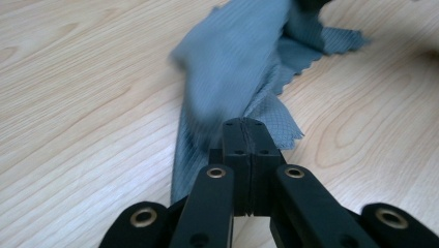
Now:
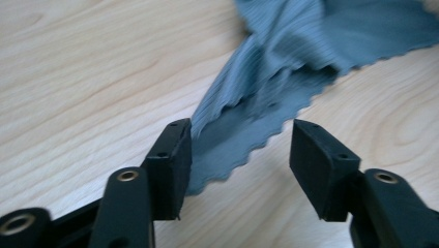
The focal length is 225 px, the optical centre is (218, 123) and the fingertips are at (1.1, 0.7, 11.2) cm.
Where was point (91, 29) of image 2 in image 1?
[65, 60]
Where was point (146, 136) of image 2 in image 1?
[125, 159]
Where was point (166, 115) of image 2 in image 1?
[141, 137]
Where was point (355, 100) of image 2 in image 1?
[305, 110]
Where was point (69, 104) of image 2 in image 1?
[52, 135]
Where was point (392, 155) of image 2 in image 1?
[332, 157]
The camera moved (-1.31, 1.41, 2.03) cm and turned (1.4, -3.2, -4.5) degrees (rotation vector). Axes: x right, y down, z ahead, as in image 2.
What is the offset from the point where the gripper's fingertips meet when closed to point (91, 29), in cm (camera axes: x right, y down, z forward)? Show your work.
Same point in image 1: (65, 60)
Lens distortion: small
With the camera's turn undone = (65, 60) rotated by (-1.4, 3.2, 4.5) degrees = (89, 57)
Shift in y = 57 − 29 = 28 px
Pixels from centre = 57 − 123 = -66 px
Depth = (focal length × move down − pixels from centre × move ahead) ÷ shift = (225 × 1.41 − (-66) × 2.03) ÷ 28 = (317.25 − (-133.98)) ÷ 28 = 451.23 ÷ 28 = 16.1 cm
Right of the camera = (x − centre x) × depth ÷ focal length = (91 − 218) × 16.1 ÷ 225 = -9.1 cm
Down from the camera = (y − centre y) × depth ÷ focal length = (29 − 123) × 16.1 ÷ 225 = -6.7 cm
From the fingertips = (right, down, depth) − fingertips = (-9.1, -6.7, 16.1) − (1.1, 0.7, 11.2) = (-10.2, -7.4, 4.9) cm
Between the fingers? no
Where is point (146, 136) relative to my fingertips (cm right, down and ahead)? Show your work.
Same point in image 1: (125, 159)
Lens distortion: small
With the camera's turn undone = (125, 159) rotated by (-1.4, 3.2, 4.5) degrees = (136, 157)
Shift in y = 157 − 136 = 21 px
Pixels from centre = 157 − 123 = 34 px
Depth = (focal length × move down − pixels from centre × move ahead) ÷ shift = (225 × 1.41 − 34 × 2.03) ÷ 21 = (317.25 − 69.02) ÷ 21 = 248.23 ÷ 21 = 11.8 cm
Right of the camera = (x − centre x) × depth ÷ focal length = (146 − 218) × 11.8 ÷ 225 = -3.8 cm
Down from the camera = (y − centre y) × depth ÷ focal length = (136 − 123) × 11.8 ÷ 225 = 0.7 cm
From the fingertips = (right, down, depth) − fingertips = (-3.8, 0.7, 11.8) − (1.1, 0.7, 11.2) = (-4.9, 0.0, 0.6) cm
Between the fingers? maybe
